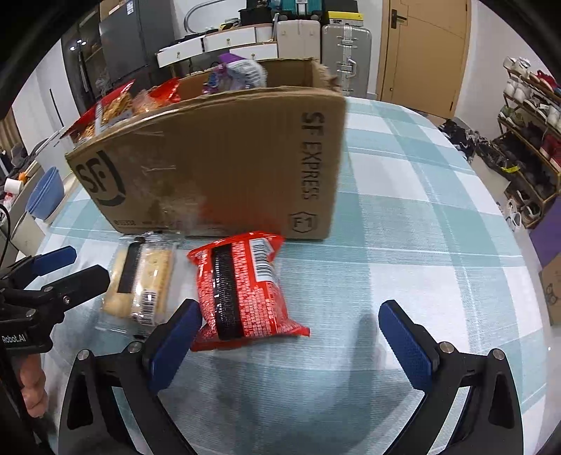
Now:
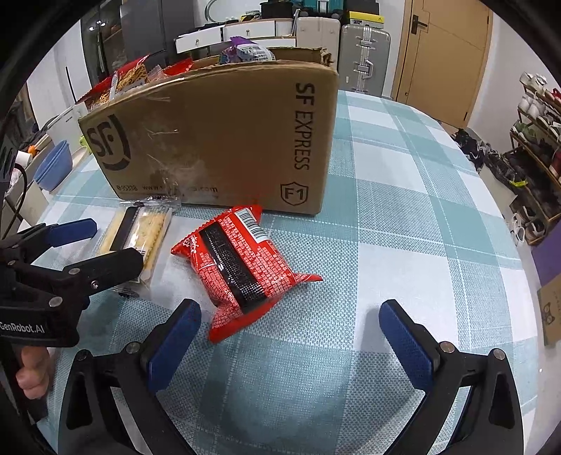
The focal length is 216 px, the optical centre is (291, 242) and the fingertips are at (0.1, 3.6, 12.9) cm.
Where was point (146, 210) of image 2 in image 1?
[149, 246]
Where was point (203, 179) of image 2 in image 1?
[205, 212]
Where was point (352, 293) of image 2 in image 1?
[367, 316]
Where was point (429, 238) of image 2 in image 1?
[435, 249]
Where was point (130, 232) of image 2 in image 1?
[136, 271]
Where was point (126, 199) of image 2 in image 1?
[126, 233]
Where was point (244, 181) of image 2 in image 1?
[252, 214]
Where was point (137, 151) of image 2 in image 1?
[132, 187]
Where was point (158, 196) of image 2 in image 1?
[159, 230]
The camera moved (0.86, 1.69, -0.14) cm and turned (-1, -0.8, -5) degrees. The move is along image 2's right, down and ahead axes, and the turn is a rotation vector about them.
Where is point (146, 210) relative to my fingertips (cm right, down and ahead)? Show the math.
In image 1: (149, 246)
Lens distortion: too large to triangulate
Depth ≈ 14.6 cm
Right of the camera ≈ -11.9 cm
Down from the camera ≈ -2.7 cm
From the fingertips = (right, down, depth) - fingertips = (-11.9, -2.7, 14.6) - (0.1, 3.6, 12.9) = (-12.0, -6.3, 1.7) cm
If I closed now, would that point be between the fingertips? no
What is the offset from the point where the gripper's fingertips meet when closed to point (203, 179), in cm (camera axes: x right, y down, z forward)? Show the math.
In image 1: (205, 212)
Lens distortion: too large to triangulate
Depth ≈ 13.3 cm
Right of the camera ≈ -5.9 cm
Down from the camera ≈ -4.3 cm
From the fingertips = (right, down, depth) - fingertips = (-5.9, -4.3, 13.3) - (0.1, 3.6, 12.9) = (-6.0, -7.9, 0.4) cm
If I closed now, would that point be between the fingertips? no
